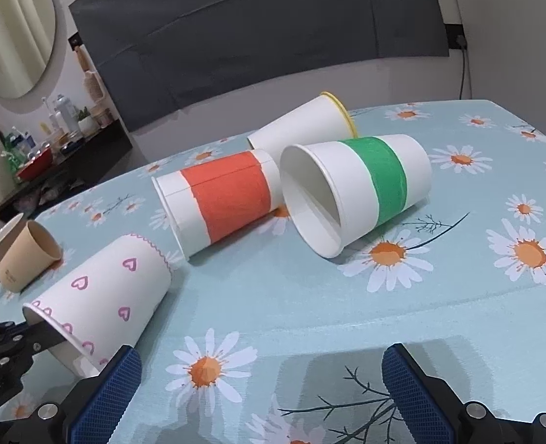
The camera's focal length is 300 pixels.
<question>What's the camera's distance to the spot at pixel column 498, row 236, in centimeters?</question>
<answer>roughly 16.5 centimeters</answer>
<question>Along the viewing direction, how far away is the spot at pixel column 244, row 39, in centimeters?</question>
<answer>roughly 80.2 centimeters</answer>
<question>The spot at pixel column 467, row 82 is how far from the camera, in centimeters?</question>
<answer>roughly 77.4 centimeters</answer>
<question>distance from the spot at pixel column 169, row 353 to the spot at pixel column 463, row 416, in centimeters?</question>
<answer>roughly 16.3 centimeters</answer>
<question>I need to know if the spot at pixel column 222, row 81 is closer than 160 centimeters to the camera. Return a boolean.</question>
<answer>true</answer>
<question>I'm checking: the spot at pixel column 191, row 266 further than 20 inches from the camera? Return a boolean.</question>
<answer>false</answer>
